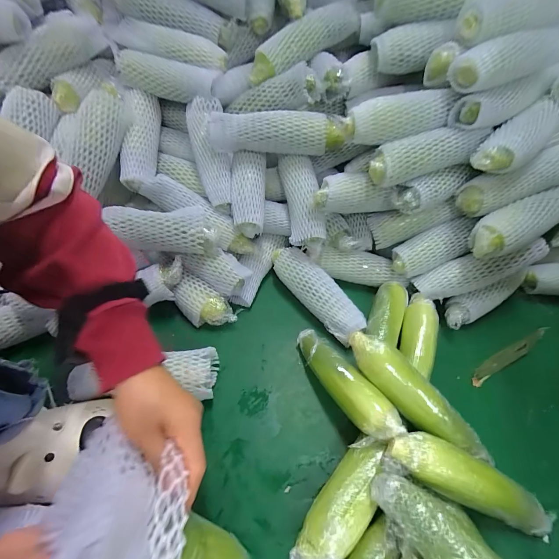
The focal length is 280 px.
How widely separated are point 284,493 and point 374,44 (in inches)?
30.59

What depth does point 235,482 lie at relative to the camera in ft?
1.237

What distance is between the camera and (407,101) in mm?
436

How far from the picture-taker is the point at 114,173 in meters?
0.549

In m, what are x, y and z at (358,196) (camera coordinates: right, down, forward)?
(0.136, -0.143, 0.482)

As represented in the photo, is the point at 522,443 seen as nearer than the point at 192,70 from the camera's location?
Yes

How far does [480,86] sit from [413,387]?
441mm

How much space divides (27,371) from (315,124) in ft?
1.796

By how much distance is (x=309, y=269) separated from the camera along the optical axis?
522mm

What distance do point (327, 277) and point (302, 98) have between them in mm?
341

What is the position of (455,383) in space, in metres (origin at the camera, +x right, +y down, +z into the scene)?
(0.291, 0.173, 0.462)

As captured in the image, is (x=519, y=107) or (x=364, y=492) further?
(x=519, y=107)

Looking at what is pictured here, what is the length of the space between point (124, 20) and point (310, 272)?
60.3cm

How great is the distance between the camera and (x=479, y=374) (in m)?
0.458

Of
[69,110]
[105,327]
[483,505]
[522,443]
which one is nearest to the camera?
[105,327]

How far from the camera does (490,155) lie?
1.360ft

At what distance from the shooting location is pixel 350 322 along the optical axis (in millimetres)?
470

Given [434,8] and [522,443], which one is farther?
[434,8]

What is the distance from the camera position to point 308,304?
516 millimetres

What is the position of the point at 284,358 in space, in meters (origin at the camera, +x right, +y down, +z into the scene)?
(0.009, 0.136, 0.482)

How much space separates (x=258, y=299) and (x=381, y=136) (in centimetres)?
36.2

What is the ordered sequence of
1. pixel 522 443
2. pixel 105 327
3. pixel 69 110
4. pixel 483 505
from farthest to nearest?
1. pixel 69 110
2. pixel 522 443
3. pixel 483 505
4. pixel 105 327

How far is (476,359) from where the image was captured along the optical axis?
475 millimetres
